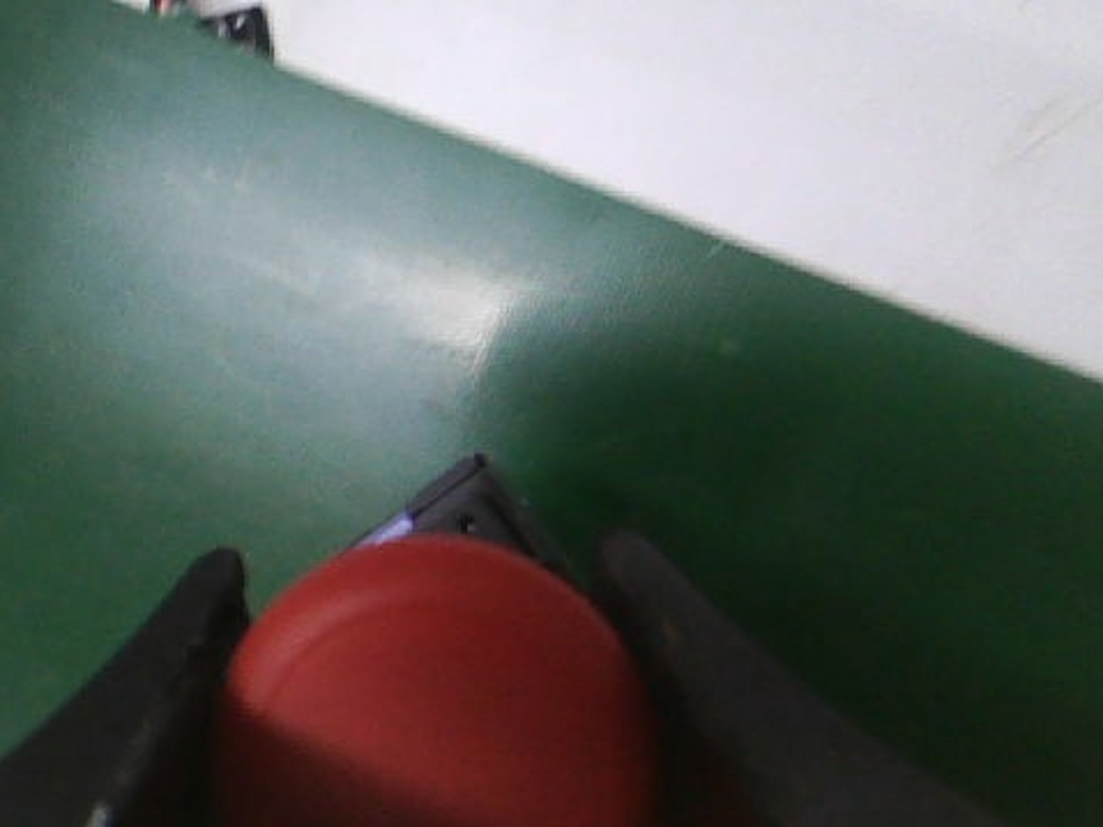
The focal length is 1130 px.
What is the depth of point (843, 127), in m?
0.263
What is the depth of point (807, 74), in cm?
26.5
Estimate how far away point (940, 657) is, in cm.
19.0
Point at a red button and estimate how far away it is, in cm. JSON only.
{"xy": [436, 736], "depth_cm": 8.5}
